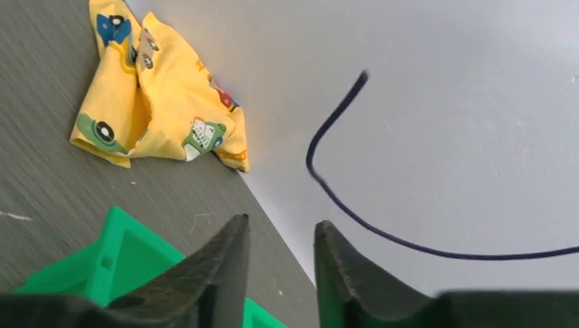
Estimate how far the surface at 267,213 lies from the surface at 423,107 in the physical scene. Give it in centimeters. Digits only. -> 28
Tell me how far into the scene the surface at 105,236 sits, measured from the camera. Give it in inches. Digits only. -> 8
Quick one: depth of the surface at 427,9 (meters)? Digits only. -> 0.52
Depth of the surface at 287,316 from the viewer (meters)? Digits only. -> 0.53
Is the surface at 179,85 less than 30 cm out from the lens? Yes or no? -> No.
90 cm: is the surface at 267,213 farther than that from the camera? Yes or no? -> No.
